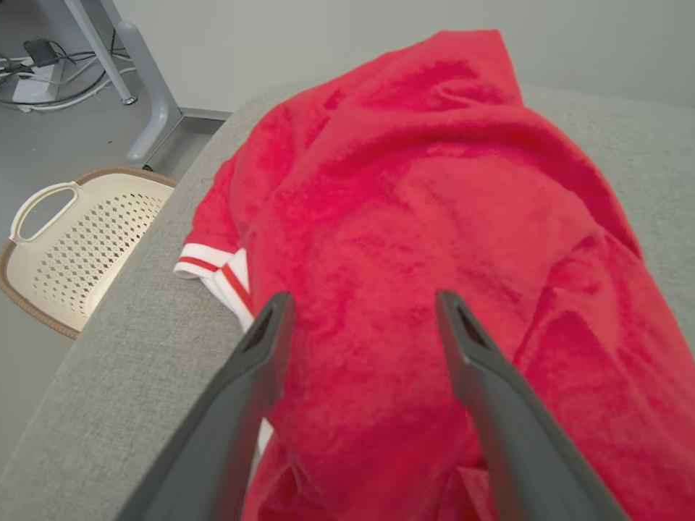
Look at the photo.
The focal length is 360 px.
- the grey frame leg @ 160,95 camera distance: 74.0 centimeters
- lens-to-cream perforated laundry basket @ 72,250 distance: 57.5 centimeters
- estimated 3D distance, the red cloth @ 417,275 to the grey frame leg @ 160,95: 80.7 centimeters
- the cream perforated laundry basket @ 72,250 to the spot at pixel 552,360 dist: 68.0 centimeters
